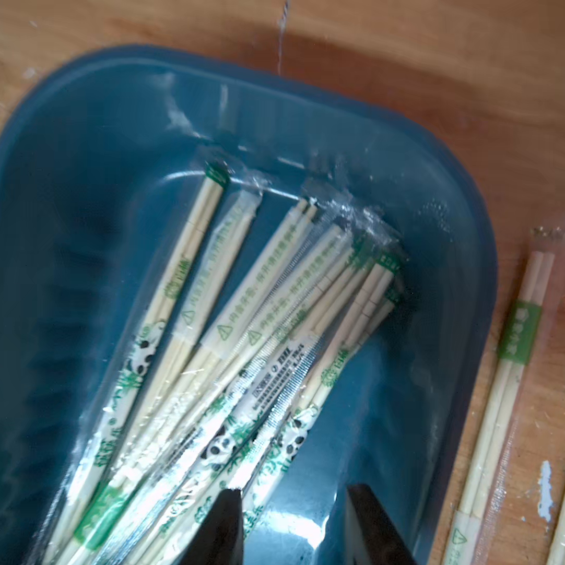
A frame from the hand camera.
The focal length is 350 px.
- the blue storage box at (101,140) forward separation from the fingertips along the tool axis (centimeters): 10
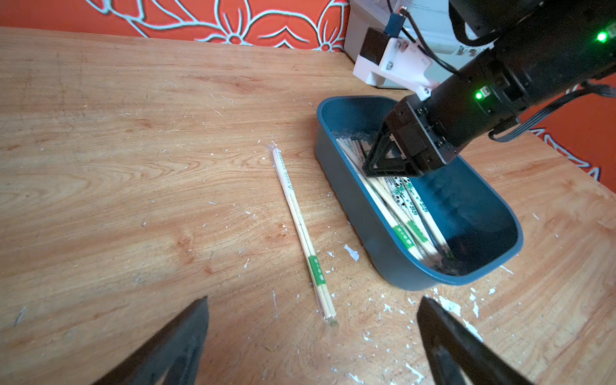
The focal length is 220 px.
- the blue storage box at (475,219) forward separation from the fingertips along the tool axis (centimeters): 16
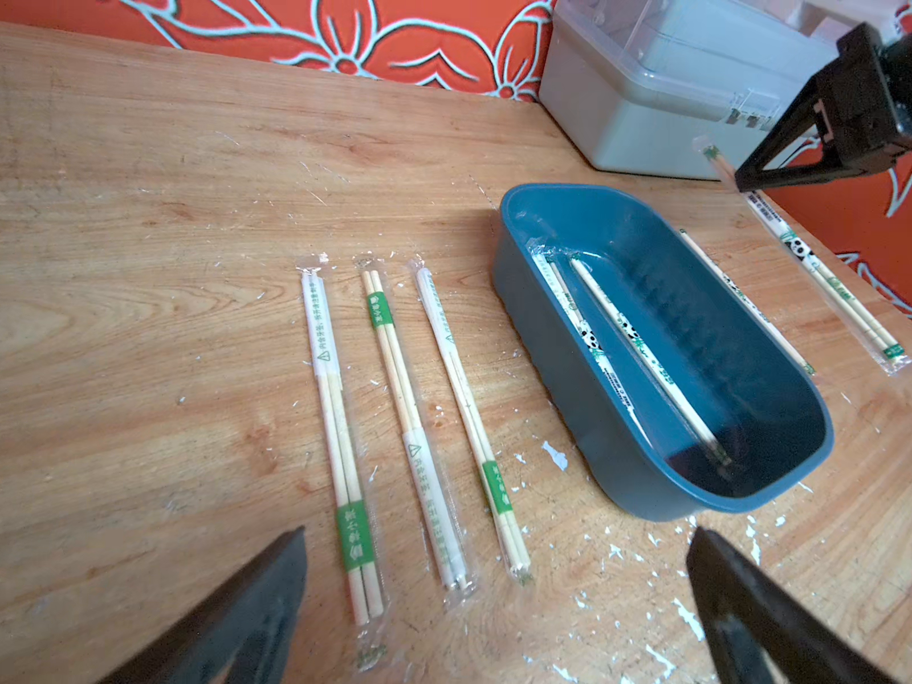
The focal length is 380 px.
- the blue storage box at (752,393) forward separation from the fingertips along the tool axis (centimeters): 17
